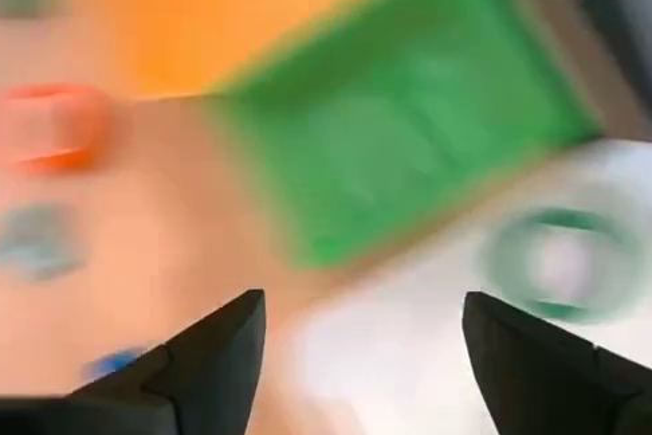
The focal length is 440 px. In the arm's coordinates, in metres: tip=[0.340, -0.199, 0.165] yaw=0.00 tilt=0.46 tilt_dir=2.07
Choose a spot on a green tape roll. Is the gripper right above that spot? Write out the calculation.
Green tape roll: pixel (561, 265)
Where the gripper would land: (407, 275)
Error right in the picture ≈ 0.089 m
Error up in the picture ≈ 0.007 m
Picture right, in the arm's axes = (cos(yaw), sin(yaw)) = (cos(0.00), sin(0.00)) = (1.000, 0.000)
Picture up, in the arm's axes = (-sin(yaw), cos(yaw)) = (0.000, 1.000)
Move = error right × picture right + error up × picture up = 0.089 × (1.000, 0.000) + 0.007 × (0.000, 1.000) = (0.089, 0.007) m
Target = tip + move = (0.340, -0.199) + (0.089, 0.007) = (0.429, -0.192) m
Distance to move = √(0.089² + 0.007²) = 0.089 m
Lined up (within 0.02 m)? 0.089 ≥ 0.02, so no
